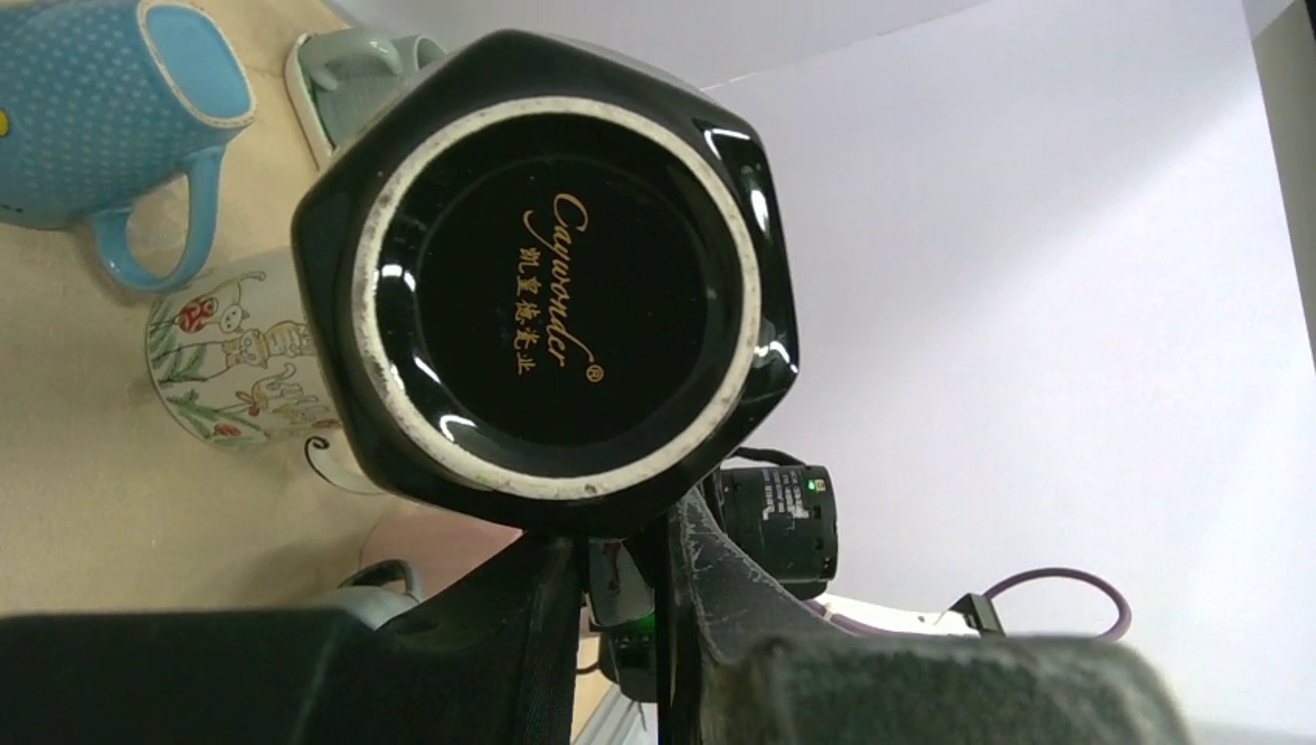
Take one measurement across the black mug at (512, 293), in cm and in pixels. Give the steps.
Actual size ≈ 5.7 cm
Edge pixels: (315, 336), (781, 236)
Apparent size = √((781 − 315)² + (336 − 236)²) = 477 px
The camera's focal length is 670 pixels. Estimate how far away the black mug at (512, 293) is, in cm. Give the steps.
Distance = focal length × actual size / apparent size = 670 × 5.7 / 477 = 8.0 cm
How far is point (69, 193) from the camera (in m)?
0.271
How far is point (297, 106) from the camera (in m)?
0.473
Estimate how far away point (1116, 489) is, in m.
0.814
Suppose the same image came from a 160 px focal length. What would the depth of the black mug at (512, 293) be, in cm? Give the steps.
Distance = focal length × actual size / apparent size = 160 × 5.7 / 477 = 1.9 cm
